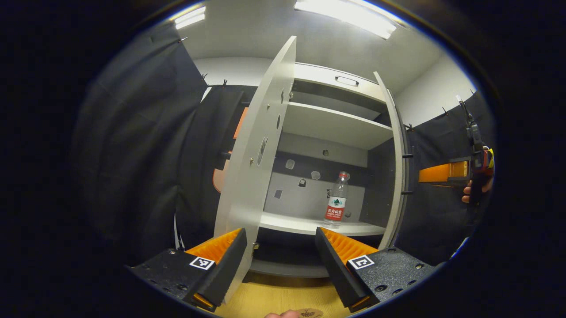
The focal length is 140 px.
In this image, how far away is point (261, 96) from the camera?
173 mm

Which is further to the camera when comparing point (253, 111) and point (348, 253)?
point (253, 111)

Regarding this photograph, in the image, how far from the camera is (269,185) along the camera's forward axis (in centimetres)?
65.6

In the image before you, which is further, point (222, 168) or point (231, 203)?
point (222, 168)

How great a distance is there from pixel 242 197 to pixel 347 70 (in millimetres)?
2148

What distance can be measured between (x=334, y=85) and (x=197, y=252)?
669 mm

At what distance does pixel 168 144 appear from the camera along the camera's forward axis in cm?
63.1

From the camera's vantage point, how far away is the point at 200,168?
82.9 cm

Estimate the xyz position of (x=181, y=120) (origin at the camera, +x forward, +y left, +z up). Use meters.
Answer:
(0.729, 0.658, 0.301)

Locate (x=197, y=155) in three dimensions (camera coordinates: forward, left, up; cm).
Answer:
(82.1, 55.9, 3.7)

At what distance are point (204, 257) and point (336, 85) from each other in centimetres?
67.0

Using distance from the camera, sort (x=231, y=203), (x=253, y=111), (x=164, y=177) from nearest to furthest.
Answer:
(x=231, y=203) → (x=253, y=111) → (x=164, y=177)

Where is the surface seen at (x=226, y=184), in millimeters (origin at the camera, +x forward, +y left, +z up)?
(140, 59, -29)

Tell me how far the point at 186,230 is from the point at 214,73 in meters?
1.843

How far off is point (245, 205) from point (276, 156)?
50.4cm

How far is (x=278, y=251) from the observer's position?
0.507 meters

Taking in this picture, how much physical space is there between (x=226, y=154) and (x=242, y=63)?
4.853 feet

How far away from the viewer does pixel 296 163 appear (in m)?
0.674

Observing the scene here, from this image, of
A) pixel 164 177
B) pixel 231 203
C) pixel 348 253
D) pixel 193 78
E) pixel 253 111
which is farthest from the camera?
pixel 193 78

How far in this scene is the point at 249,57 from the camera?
142.9cm

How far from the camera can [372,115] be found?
58.8 centimetres

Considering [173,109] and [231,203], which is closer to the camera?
[231,203]

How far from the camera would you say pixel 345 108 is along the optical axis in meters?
0.618
